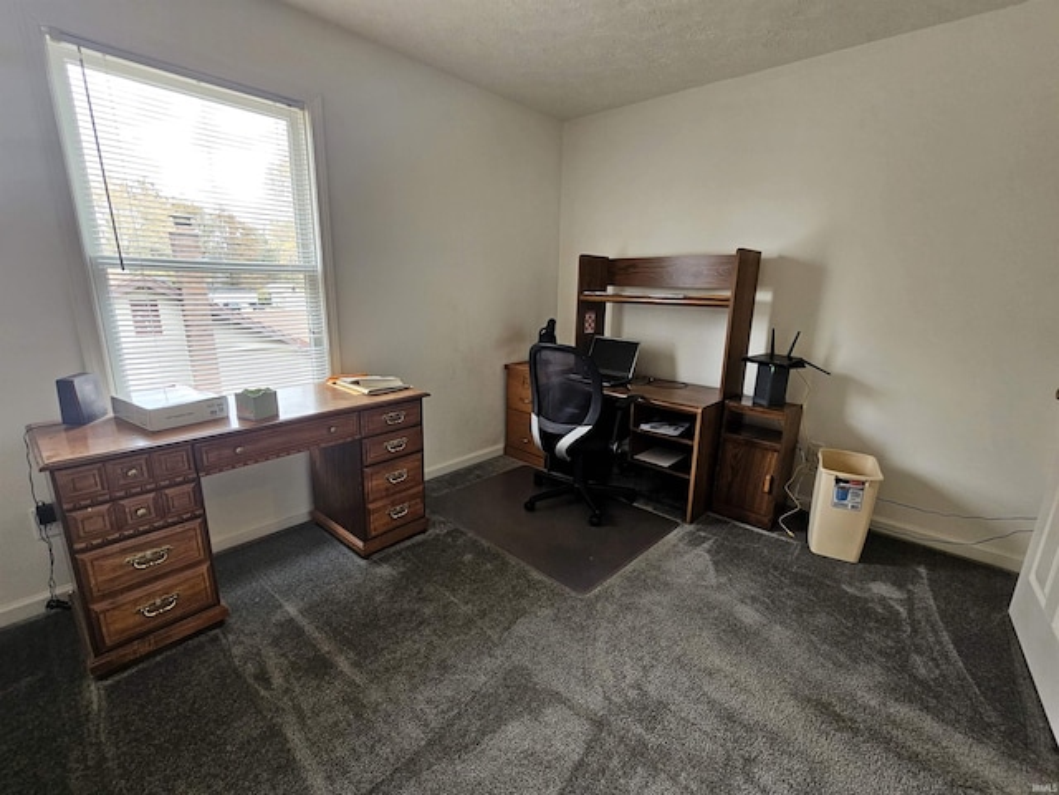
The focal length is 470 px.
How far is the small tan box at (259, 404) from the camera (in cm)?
190.2
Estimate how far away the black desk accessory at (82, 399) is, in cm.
175.6
